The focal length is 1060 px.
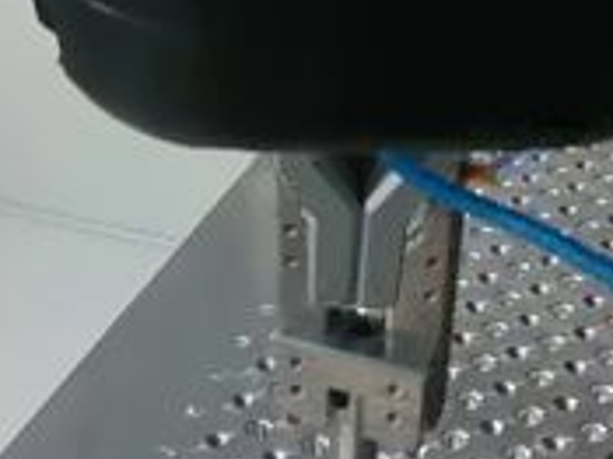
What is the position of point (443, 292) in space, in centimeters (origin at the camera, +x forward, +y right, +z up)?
(17.8, 2.3, -1.0)

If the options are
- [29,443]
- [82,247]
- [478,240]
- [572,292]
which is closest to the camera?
[29,443]

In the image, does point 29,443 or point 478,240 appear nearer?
point 29,443

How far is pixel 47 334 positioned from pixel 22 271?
0.153 m

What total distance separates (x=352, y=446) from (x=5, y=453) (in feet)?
0.549

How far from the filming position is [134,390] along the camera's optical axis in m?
0.365

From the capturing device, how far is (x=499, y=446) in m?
0.345

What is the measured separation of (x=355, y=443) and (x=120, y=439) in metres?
0.154

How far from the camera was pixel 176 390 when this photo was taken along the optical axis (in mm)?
366

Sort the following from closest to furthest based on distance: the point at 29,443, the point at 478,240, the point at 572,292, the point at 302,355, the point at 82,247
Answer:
1. the point at 302,355
2. the point at 29,443
3. the point at 572,292
4. the point at 478,240
5. the point at 82,247

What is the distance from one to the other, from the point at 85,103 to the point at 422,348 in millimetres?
1364

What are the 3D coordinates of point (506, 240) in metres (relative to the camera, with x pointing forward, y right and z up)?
(0.442, 0.082, -0.004)

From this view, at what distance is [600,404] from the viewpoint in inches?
14.24

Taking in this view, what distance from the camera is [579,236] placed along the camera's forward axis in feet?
1.457

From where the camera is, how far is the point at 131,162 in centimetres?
152.8

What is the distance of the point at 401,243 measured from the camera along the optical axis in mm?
164

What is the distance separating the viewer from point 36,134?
1.567 meters

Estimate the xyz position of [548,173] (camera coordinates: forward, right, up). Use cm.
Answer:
(48.8, 11.0, 2.6)

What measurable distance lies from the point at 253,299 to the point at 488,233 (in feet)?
0.348

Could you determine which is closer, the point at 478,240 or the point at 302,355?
the point at 302,355

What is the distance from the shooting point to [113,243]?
5.320ft

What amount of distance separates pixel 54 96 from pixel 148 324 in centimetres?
117.9
